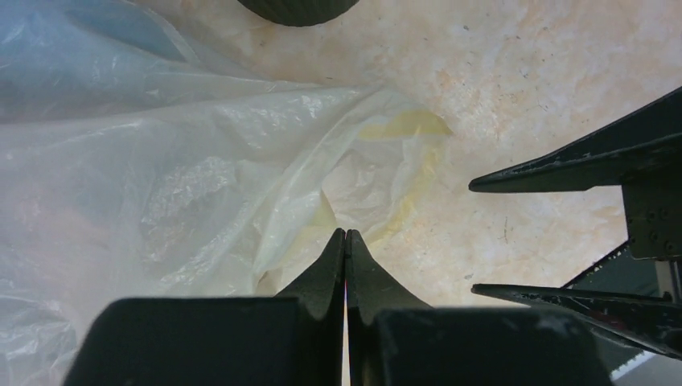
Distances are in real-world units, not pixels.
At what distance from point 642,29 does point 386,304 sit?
46.0 cm

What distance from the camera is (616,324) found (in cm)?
13.2

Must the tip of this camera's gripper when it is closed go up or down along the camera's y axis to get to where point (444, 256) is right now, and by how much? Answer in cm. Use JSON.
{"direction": "down", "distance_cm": 5.6}

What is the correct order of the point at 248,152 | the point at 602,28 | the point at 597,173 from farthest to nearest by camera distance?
1. the point at 602,28
2. the point at 248,152
3. the point at 597,173

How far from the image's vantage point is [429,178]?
1.306ft

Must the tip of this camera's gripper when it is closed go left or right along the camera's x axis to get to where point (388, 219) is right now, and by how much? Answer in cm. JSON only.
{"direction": "right", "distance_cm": 4.8}

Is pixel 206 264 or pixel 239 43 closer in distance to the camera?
pixel 206 264

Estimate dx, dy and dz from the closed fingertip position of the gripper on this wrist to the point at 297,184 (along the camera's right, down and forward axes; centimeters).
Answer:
(-2.8, -2.4, 5.0)

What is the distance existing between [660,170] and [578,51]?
0.278m

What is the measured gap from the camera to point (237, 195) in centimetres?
20.4

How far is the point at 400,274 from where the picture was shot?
1.370 ft

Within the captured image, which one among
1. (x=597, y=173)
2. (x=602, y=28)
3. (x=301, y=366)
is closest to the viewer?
(x=301, y=366)

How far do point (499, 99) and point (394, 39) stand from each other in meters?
0.133

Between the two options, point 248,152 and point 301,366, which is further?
point 248,152

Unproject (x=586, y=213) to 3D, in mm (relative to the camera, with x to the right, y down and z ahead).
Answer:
(274, 23, 393)

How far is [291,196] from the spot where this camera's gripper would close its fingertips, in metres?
0.062

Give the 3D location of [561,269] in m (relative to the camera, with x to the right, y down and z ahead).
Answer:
(0.252, 0.090, 0.404)

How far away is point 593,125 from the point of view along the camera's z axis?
0.379m

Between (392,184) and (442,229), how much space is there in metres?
0.081

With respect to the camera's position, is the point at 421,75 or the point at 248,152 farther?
the point at 421,75

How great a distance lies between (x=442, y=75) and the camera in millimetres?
381

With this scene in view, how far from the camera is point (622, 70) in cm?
36.8

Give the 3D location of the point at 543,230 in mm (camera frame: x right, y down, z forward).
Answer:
(227, 43, 399)

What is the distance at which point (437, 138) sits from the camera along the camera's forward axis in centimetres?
39.0

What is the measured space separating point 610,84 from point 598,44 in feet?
0.144

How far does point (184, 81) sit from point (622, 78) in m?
0.434

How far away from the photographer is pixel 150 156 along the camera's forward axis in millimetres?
203
